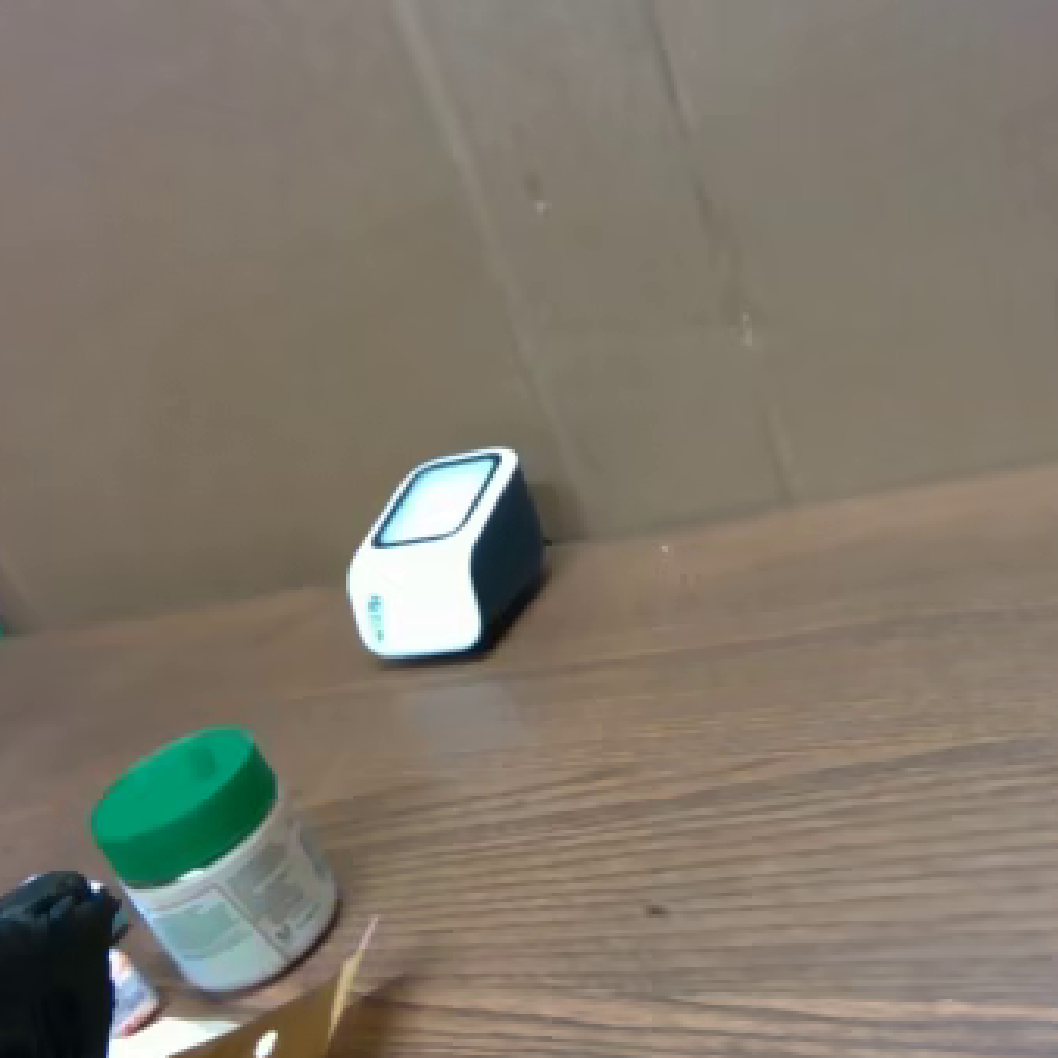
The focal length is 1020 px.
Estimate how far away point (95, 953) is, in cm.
8.8
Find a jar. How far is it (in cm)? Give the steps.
Position in the image: (198, 831)
Edge pixels: (154, 756), (281, 968)
Span in the image = √((281 − 154)² + (968 − 756)²) = 247 px
Physical span ≈ 9.7 cm
Depth = focal length × physical span ÷ span in the image = 1020 × 9.7 ÷ 247 = 40.1 cm
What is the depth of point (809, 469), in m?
0.638
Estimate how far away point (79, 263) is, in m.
0.758
